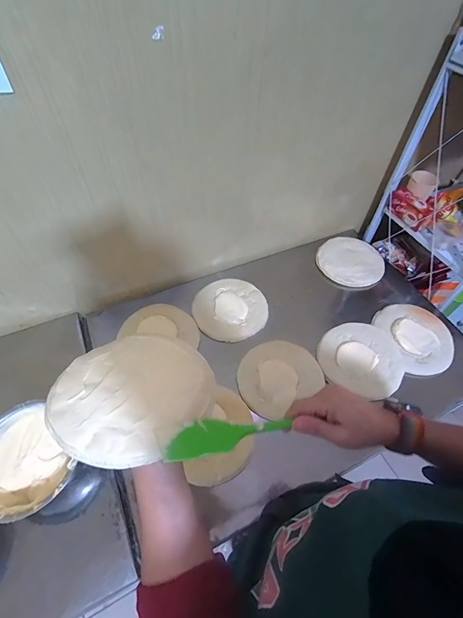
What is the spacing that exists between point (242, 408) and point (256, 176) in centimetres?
56.4

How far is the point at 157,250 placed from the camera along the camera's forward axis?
0.784m

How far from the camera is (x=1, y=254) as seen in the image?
638mm

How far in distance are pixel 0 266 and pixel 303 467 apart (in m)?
0.778

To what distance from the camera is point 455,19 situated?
0.665m

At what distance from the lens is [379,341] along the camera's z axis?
77.8 cm

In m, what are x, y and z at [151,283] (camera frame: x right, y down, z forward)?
(-0.219, -0.069, 0.850)

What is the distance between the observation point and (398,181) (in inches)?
35.55

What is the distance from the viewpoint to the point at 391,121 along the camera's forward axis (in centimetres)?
79.6

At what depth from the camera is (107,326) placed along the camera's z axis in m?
0.803

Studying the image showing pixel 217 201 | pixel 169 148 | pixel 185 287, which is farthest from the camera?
pixel 185 287

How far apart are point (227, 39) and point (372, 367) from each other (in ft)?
2.340

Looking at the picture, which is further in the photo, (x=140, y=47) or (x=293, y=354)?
(x=293, y=354)

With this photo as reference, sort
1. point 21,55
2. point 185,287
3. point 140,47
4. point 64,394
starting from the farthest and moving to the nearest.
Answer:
point 185,287 → point 140,47 → point 21,55 → point 64,394

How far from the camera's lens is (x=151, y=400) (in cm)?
34.8

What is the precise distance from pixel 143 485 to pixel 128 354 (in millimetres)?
154

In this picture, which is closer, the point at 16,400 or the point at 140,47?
the point at 140,47

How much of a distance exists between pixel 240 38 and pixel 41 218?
0.488 m

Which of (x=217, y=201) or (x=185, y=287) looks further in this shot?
(x=185, y=287)

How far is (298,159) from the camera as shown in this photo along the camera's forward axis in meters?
0.835

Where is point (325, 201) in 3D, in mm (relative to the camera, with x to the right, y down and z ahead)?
(285, -327, 944)

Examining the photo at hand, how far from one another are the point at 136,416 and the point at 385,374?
0.611 meters

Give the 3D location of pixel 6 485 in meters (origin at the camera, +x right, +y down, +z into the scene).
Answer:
(-0.411, 0.322, 0.567)
